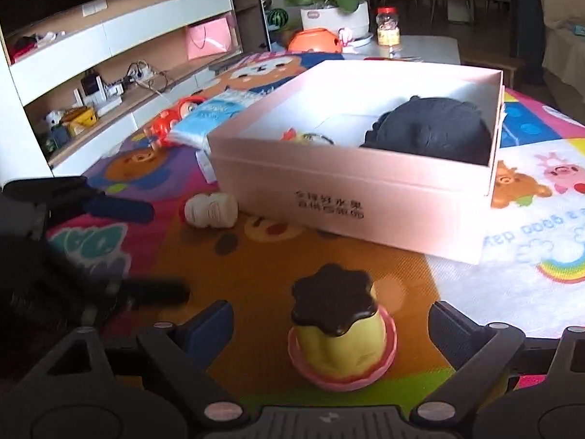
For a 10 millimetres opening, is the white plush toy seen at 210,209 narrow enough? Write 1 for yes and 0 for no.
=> 0
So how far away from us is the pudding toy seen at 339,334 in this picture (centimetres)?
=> Seen from the camera, the pudding toy seen at 339,334 lies at a depth of 13.8 centimetres.
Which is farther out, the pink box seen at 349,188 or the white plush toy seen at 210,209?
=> Out of the pink box seen at 349,188 and the white plush toy seen at 210,209, the one further from the camera is the white plush toy.
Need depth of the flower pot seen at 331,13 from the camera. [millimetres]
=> The flower pot seen at 331,13 lies at roughly 1093 millimetres from the camera.
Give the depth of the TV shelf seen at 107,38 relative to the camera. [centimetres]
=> From the viewpoint of this photo, the TV shelf seen at 107,38 is 142.9 centimetres away.
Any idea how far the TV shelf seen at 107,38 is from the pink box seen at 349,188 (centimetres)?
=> The real-world distance between the TV shelf seen at 107,38 and the pink box seen at 349,188 is approximately 191.1 centimetres.
